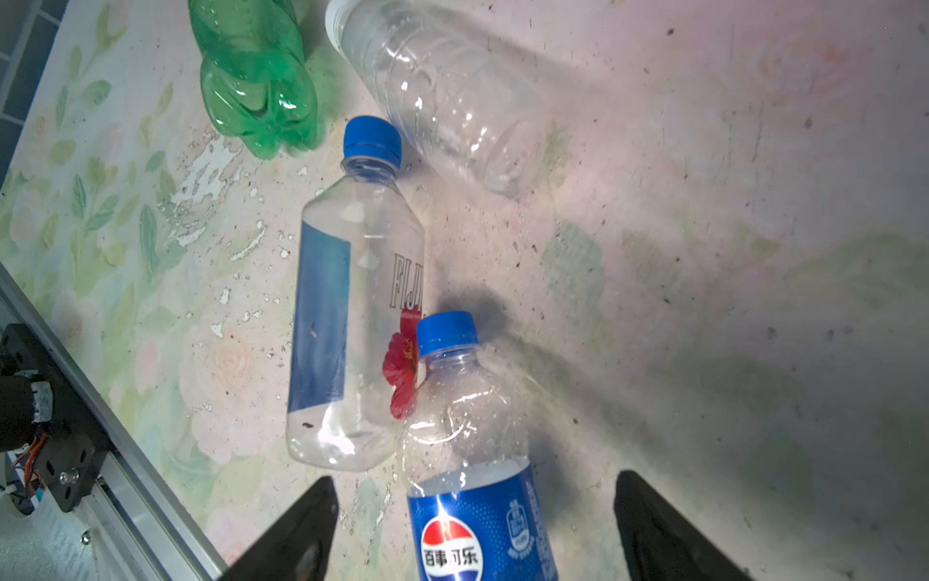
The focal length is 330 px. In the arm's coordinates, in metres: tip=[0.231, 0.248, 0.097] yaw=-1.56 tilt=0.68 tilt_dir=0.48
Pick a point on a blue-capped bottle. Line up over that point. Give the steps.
Blue-capped bottle: pixel (363, 236)
Going straight down, the gripper lands at: (503, 450)
Error right in the image ≈ -0.064 m
Error up in the image ≈ 0.088 m
Image right, in the arm's axes = (cos(yaw), sin(yaw)) = (cos(-1.56), sin(-1.56)) = (0.011, -1.000)
Image up, in the arm's axes = (-sin(yaw), cos(yaw)) = (1.000, 0.011)
Move = error right · image right + error up · image up = -0.064 · (0.011, -1.000) + 0.088 · (1.000, 0.011) = (0.087, 0.065) m
Goal = tip + move = (0.231, 0.248) + (0.087, 0.065) = (0.318, 0.313) m
Length of the move = √(0.087² + 0.065²) = 0.109 m
Lined up already (within 0.02 m)? 0.109 ≥ 0.02, so no
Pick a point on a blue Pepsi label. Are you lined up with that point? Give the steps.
Blue Pepsi label: pixel (479, 529)
Going straight down, the gripper lands at: (503, 450)
Error right in the image ≈ -0.007 m
Error up in the image ≈ -0.024 m
Image right, in the arm's axes = (cos(yaw), sin(yaw)) = (cos(-1.56), sin(-1.56)) = (0.011, -1.000)
Image up, in the arm's axes = (-sin(yaw), cos(yaw)) = (1.000, 0.011)
Move = error right · image right + error up · image up = -0.007 · (0.011, -1.000) + (-0.024) · (1.000, 0.011) = (-0.024, 0.007) m
Goal = tip + move = (0.231, 0.248) + (-0.024, 0.007) = (0.207, 0.255) m
Length of the move = √((-0.024)² + 0.007²) = 0.025 m
Lined up (within 0.02 m)? 0.025 ≥ 0.02, so no
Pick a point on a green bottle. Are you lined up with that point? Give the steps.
Green bottle: pixel (256, 85)
Going straight down, the gripper lands at: (503, 450)
Error right in the image ≈ -0.139 m
Error up in the image ≈ 0.180 m
Image right, in the arm's axes = (cos(yaw), sin(yaw)) = (cos(-1.56), sin(-1.56)) = (0.011, -1.000)
Image up, in the arm's axes = (-sin(yaw), cos(yaw)) = (1.000, 0.011)
Move = error right · image right + error up · image up = -0.139 · (0.011, -1.000) + 0.180 · (1.000, 0.011) = (0.178, 0.141) m
Goal = tip + move = (0.231, 0.248) + (0.178, 0.141) = (0.409, 0.389) m
Length of the move = √(0.178² + 0.141²) = 0.227 m
Lined up (within 0.02 m)? 0.227 ≥ 0.02, so no
